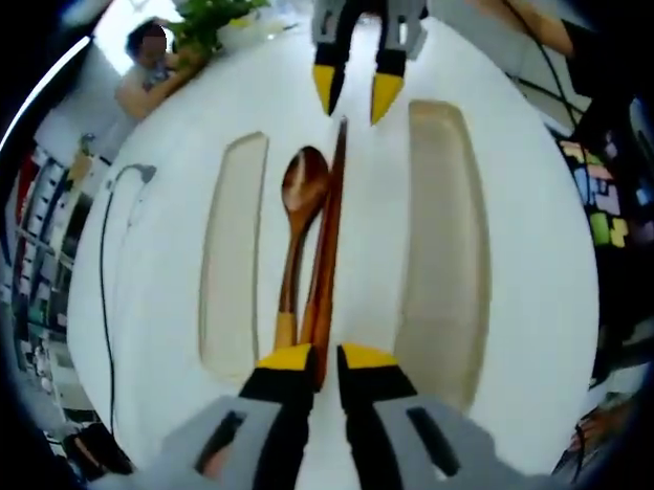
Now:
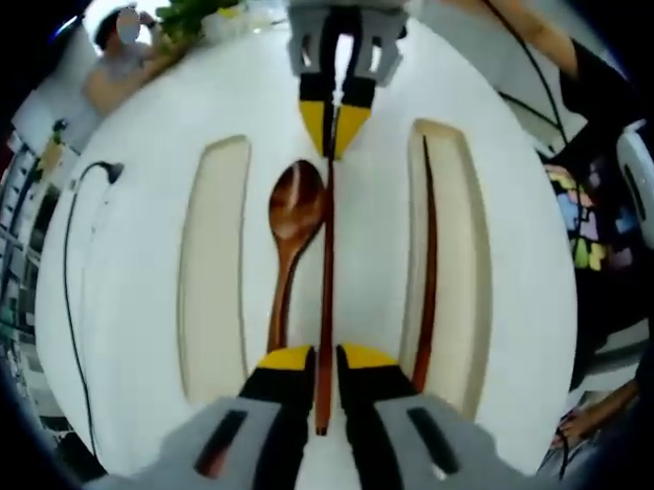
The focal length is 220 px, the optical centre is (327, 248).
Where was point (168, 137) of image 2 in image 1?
[194, 138]
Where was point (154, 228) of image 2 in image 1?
[184, 215]
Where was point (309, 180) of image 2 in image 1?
[314, 161]
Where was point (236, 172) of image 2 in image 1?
[255, 163]
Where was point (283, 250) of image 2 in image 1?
[293, 222]
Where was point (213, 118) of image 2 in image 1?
[234, 119]
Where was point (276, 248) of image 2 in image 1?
[286, 222]
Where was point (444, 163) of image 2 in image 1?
[443, 142]
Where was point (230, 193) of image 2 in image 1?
[249, 180]
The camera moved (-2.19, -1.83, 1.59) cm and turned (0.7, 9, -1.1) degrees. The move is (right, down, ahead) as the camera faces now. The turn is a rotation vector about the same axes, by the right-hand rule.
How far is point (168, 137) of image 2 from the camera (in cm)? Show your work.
Same point in image 1: (194, 138)
Lens distortion: too large to triangulate
Depth ~ 21.2 cm
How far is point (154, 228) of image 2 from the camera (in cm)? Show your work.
Same point in image 1: (184, 215)
Lens distortion: too large to triangulate
Depth ~ 16.0 cm
